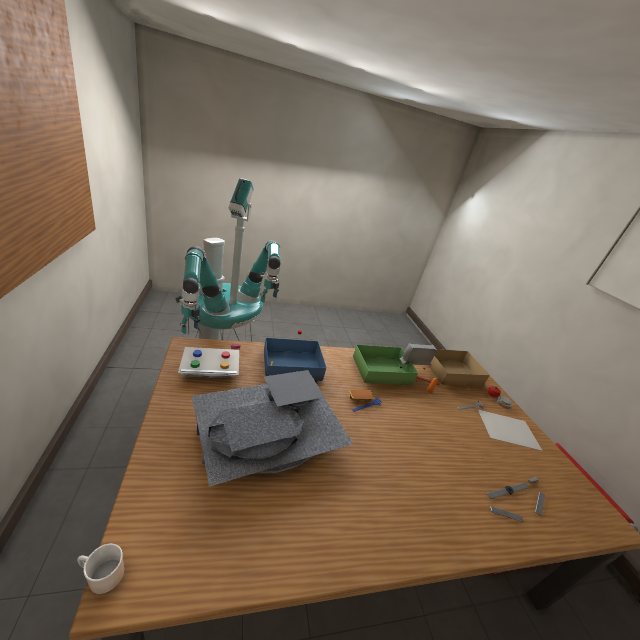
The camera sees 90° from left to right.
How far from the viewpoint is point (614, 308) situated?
2.125 meters

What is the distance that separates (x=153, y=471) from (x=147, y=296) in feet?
9.297

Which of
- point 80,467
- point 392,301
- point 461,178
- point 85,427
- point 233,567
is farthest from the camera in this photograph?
point 392,301

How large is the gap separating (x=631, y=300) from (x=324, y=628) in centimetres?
254.9

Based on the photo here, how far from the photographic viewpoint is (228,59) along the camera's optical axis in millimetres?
2764

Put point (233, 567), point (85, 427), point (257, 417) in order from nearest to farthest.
point (233, 567) → point (257, 417) → point (85, 427)

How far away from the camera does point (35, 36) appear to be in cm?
133.1

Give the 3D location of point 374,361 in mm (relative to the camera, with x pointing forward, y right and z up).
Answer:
(2152, 371, -282)

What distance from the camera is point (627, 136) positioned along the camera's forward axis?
213.5 cm

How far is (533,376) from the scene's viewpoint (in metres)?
2.643

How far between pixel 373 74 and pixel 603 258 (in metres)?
2.056

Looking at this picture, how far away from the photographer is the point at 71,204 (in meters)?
1.729

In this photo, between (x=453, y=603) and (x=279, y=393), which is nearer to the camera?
(x=279, y=393)

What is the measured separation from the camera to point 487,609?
168.3cm

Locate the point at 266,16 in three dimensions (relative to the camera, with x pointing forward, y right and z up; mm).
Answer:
(1615, -273, 1549)

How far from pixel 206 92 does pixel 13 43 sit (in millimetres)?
1925

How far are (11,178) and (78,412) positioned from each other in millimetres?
1465

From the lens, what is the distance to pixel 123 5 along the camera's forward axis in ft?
6.893

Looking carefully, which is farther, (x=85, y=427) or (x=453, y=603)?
(x=85, y=427)

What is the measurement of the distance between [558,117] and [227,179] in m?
2.812

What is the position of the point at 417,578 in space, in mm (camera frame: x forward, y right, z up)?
(1093, 337, -892)

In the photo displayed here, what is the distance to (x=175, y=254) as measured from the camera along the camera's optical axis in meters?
3.554

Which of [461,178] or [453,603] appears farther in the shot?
[461,178]
